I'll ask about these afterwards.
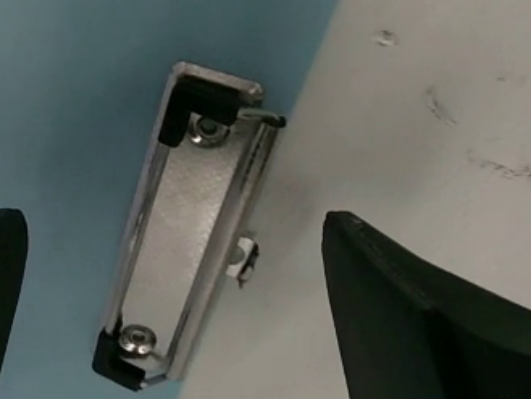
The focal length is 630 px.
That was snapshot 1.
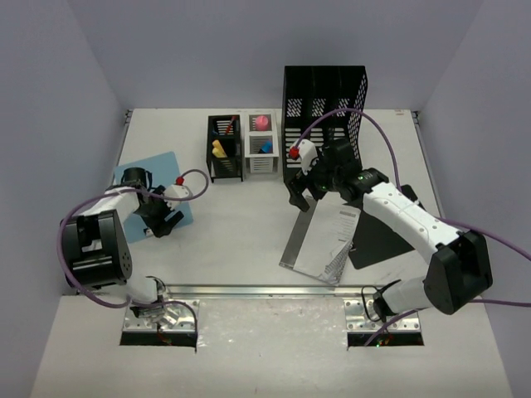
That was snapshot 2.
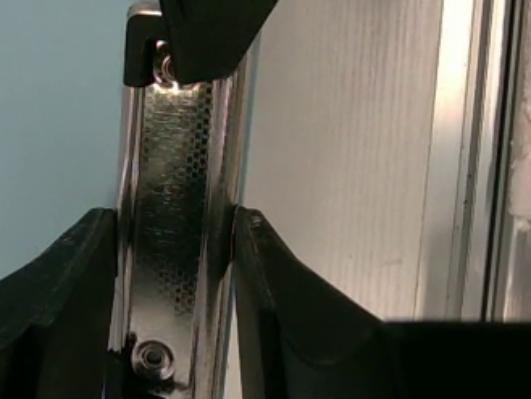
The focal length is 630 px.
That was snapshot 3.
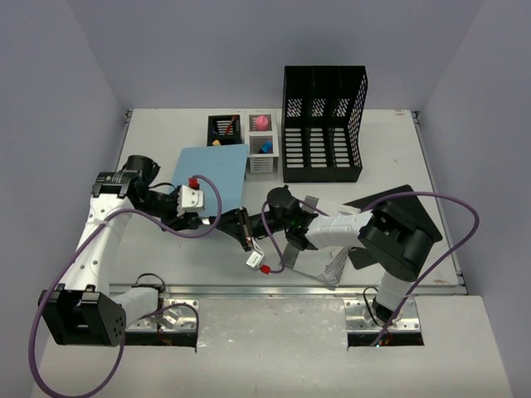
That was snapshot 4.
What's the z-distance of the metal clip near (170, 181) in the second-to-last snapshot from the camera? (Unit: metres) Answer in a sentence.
That's 0.143 metres.

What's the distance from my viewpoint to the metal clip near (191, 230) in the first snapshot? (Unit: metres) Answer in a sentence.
The depth is 0.170 metres.

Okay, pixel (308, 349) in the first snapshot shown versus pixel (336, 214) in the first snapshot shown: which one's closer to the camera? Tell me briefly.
Closer: pixel (336, 214) in the first snapshot shown

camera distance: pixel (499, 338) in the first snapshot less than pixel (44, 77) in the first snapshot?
yep

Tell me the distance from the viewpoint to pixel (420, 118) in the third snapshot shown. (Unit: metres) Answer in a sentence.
I'd estimate 0.335 metres.

